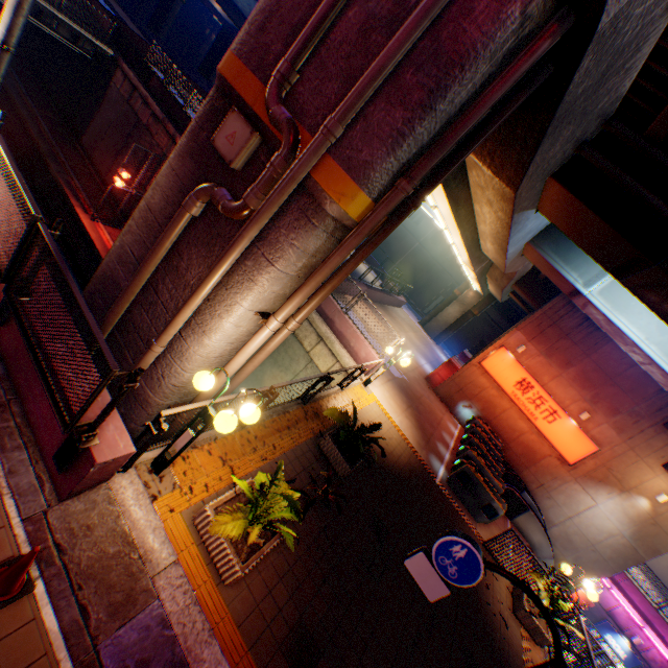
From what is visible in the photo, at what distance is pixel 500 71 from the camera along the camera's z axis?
12.7 feet

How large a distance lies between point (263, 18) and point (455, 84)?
291cm

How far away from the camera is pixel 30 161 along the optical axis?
19469mm

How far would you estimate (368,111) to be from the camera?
12.8ft

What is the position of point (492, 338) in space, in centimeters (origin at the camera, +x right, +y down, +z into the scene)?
(1974, 59, 4169)

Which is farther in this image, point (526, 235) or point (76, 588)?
point (526, 235)

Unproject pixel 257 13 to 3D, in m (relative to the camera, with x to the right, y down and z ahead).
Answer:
(-1.06, -4.44, 4.62)

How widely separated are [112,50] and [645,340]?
30645 mm

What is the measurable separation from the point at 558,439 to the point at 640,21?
60.2 feet

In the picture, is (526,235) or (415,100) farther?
(526,235)

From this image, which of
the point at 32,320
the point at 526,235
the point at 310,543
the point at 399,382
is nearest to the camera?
the point at 32,320

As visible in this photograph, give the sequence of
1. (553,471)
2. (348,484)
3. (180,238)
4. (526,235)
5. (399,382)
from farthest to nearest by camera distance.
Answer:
(553,471) → (399,382) → (526,235) → (348,484) → (180,238)

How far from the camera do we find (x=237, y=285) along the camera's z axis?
15.9ft

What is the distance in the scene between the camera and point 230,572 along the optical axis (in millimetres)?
4605

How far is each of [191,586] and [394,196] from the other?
224 inches

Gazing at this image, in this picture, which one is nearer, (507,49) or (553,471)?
(507,49)

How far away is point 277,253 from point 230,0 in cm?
2543

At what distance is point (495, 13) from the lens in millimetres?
3369

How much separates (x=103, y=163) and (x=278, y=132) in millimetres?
23527

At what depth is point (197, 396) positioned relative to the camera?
19.0ft

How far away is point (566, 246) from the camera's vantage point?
36.3 ft

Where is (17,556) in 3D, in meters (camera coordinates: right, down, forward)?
(-3.40, 2.39, 3.59)

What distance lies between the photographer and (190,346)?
5289 mm
